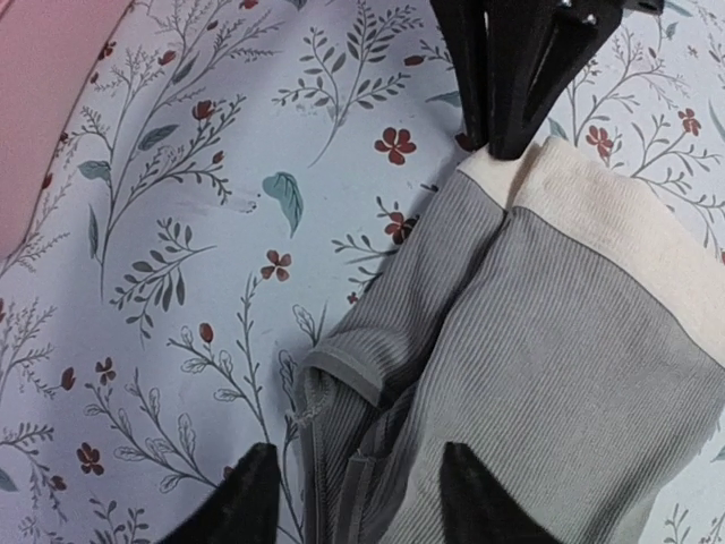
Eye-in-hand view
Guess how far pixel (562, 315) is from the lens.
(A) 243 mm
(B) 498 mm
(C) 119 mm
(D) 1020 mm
C
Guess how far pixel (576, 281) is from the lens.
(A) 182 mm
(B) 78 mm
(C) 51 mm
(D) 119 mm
D
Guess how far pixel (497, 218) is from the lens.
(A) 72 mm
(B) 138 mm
B
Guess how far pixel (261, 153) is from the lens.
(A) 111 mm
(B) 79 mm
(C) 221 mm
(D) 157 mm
D
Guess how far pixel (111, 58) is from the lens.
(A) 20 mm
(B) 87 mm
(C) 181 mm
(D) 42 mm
C
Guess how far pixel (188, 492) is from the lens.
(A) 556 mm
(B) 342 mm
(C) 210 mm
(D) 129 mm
D
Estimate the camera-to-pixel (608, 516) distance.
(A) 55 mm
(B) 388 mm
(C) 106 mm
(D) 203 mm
C
